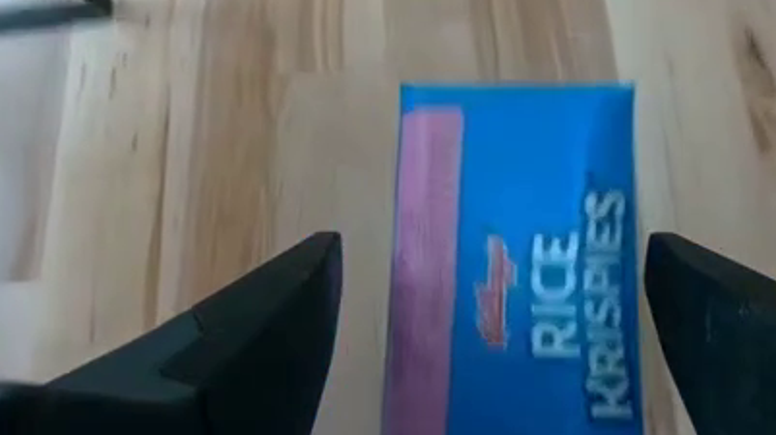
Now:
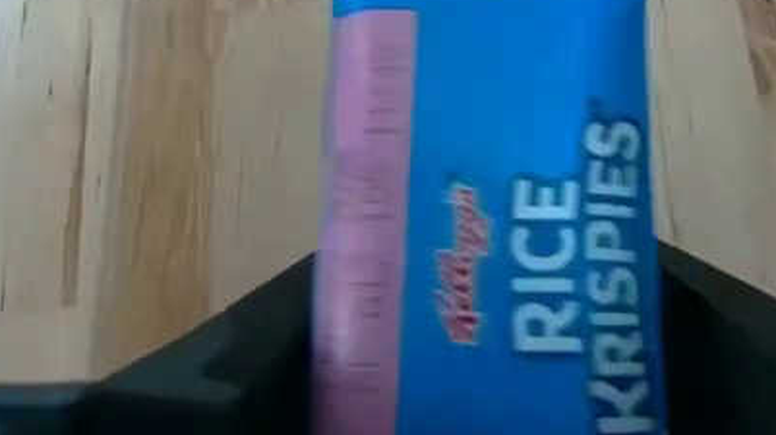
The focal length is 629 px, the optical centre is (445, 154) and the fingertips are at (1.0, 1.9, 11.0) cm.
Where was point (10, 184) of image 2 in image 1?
[99, 225]
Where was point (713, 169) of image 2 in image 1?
[718, 217]
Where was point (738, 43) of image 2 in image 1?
[739, 106]
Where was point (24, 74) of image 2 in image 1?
[111, 129]
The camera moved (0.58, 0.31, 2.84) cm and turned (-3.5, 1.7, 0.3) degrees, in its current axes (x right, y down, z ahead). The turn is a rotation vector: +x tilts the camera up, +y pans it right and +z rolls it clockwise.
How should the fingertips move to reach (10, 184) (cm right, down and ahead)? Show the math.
In image 1: (99, 225)
Lens distortion: small
Corrected for the turn = (99, 225) rotated by (3.5, -1.7, -0.3) degrees = (76, 189)
Shift in x = 76 - 10 = 66 px
Pixels from centre = 76 - 445 = -369 px
Depth = (focal length · move right - pixels from centre · move ahead) / shift = (629 · 0.58 - (-369) · 2.84) / 66 = (364.82 - (-1047.96)) / 66 = 1412.78 / 66 = 21.4 cm
Right of the camera = (x - centre x) · depth / focal length = (10 - 445) · 21.4 / 629 = -14.8 cm
Down from the camera = (y - centre y) · depth / focal length = (184 - 154) · 21.4 / 629 = 1.0 cm
From the fingertips = (right, down, depth) - fingertips = (-14.8, 1.0, 21.4) - (1.0, 1.9, 11.0) = (-15.8, -0.9, 10.4) cm
Between the fingers? no
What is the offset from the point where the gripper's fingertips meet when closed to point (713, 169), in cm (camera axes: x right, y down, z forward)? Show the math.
In image 1: (718, 217)
Lens distortion: small
Corrected for the turn = (718, 217) rotated by (3.5, -1.7, -0.3) degrees = (695, 176)
Shift in x = 695 - 713 = -18 px
Pixels from centre = 695 - 445 = 250 px
Depth = (focal length · move right - pixels from centre · move ahead) / shift = (629 · 0.58 - 250 · 2.84) / (-18) = (364.82 - 710) / (-18) = -345.18 / (-18) = 19.2 cm
Right of the camera = (x - centre x) · depth / focal length = (713 - 445) · 19.2 / 629 = 8.2 cm
Down from the camera = (y - centre y) · depth / focal length = (169 - 154) · 19.2 / 629 = 0.5 cm
From the fingertips = (right, down, depth) - fingertips = (8.2, 0.5, 19.2) - (1.0, 1.9, 11.0) = (7.2, -1.4, 8.2) cm
Between the fingers? no
